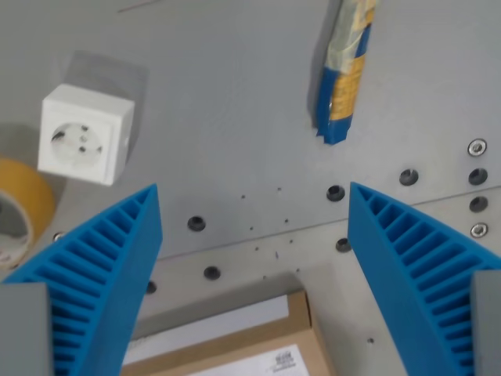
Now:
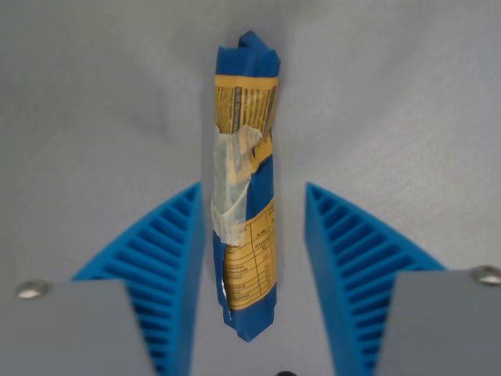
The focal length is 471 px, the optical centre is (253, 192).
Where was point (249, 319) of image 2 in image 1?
[336, 129]
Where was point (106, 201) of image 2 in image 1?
[253, 43]
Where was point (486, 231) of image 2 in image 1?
[485, 101]
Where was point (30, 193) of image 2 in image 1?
[206, 28]
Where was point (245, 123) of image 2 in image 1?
out of view
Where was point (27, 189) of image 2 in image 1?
[204, 26]
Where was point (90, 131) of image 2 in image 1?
out of view
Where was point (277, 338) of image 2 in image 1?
[338, 160]
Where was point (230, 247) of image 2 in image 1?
[339, 76]
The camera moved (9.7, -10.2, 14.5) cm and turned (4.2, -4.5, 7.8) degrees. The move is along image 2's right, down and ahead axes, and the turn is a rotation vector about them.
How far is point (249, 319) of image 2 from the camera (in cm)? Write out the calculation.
Same point in image 1: (336, 129)
Lens distortion: small
Corrected for the turn = (336, 129) rotated by (-4.2, 4.5, -7.8) degrees = (367, 150)
Disparity in y = 150 - 319 = -169 px
Pixels from centre = 150 - 192 = -42 px
Depth = (focal length · move down - pixels from centre · move ahead) / disparity = (471 · (-10.2) - (-42) · 14.5) / (-169) = (-4804.2 - (-609)) / (-169) = -4195.2 / (-169) = 24.8 cm
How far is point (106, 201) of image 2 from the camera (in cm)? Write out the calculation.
Same point in image 1: (253, 43)
Lens distortion: small
Corrected for the turn = (253, 43) rotated by (-4.2, 4.5, -7.8) degrees = (272, 79)
Disparity in x = 272 - 106 = 166 px
Pixels from centre = 272 - 253 = 19 px
Depth = (focal length · move right - pixels from centre · move ahead) / disparity = (471 · 9.7 - 19 · 14.5) / 166 = (4568.7 - 275.5) / 166 = 4293.2 / 166 = 25.9 cm
